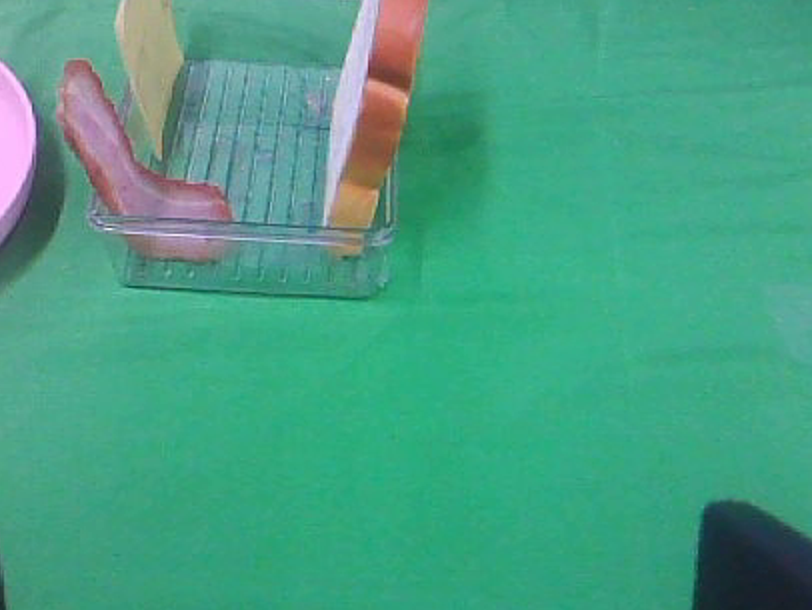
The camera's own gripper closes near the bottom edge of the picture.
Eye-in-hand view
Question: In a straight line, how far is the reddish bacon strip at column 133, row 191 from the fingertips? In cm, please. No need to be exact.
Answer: 35

